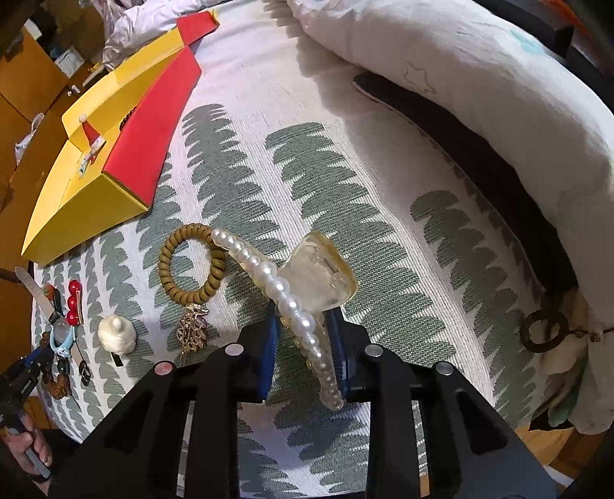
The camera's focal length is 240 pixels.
ok so point (278, 284) and point (188, 161), which one is further away from the camera in this shot
Answer: point (188, 161)
how far away is the pearl hair clip @ (303, 284) from the camera in this shot
[inches]
Answer: 3.9
Estimate the true distance between point (137, 312) and the pearl hair clip @ (303, 284). [inches]
Answer: 5.8
How far back from the lens is point (425, 201)? [inches]
Answer: 5.7
I need to know if point (224, 322) is closer than 9.8 inches to the camera.
Answer: yep
Distance from point (278, 284) to point (269, 199)? [inches]
Answer: 3.1
So how far away from us is point (137, 312) in this picture? [inches]
Answer: 6.0
